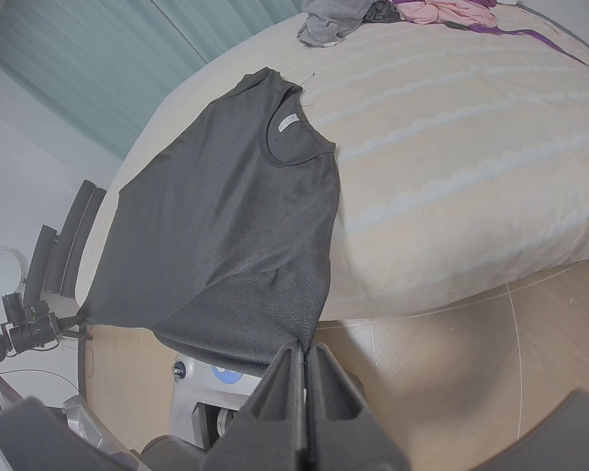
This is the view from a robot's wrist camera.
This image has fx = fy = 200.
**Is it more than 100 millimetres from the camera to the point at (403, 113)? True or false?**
true

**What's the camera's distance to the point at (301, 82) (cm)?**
30.1

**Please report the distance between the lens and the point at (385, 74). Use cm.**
22.5

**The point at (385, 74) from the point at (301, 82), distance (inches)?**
5.8

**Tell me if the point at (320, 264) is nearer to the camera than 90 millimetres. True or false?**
false

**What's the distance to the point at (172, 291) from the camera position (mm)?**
224

